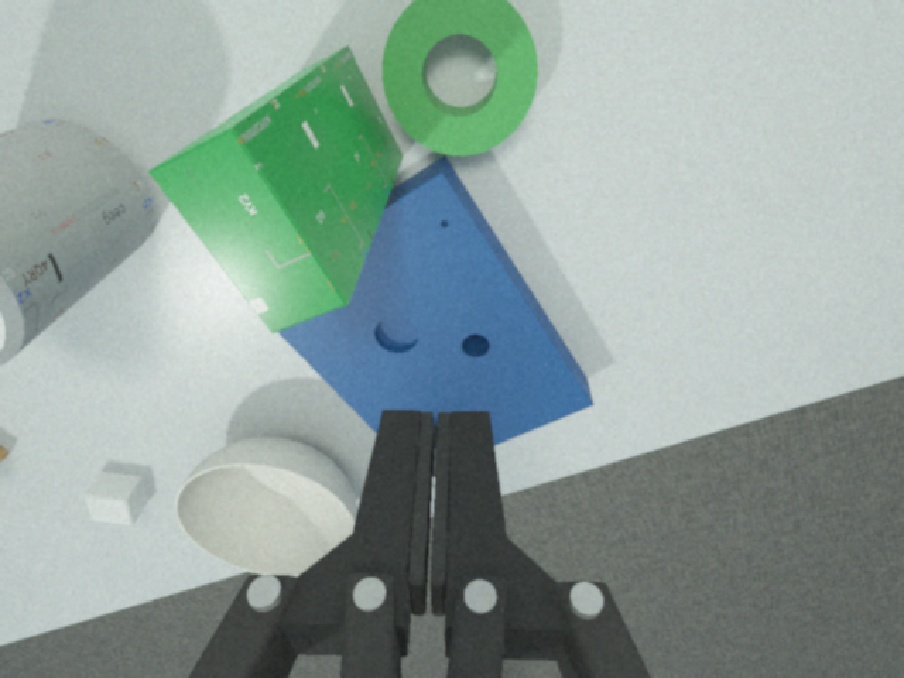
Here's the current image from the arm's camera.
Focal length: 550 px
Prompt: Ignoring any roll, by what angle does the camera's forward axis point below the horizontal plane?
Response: 55 deg

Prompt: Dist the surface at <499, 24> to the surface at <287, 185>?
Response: 130 millimeters

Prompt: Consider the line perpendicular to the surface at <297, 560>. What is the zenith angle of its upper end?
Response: 80 deg

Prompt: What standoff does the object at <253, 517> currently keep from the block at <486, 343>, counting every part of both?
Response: 39 millimeters

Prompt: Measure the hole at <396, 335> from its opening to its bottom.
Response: 6 millimeters

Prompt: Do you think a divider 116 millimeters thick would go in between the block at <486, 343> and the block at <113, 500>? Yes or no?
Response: yes

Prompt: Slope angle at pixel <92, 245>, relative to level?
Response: 90 deg

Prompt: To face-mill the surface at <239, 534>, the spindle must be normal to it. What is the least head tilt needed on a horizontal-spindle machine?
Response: 23 deg

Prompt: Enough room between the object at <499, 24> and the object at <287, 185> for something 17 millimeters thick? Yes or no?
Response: no

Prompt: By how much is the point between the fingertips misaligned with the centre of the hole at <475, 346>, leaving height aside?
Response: 99 millimeters

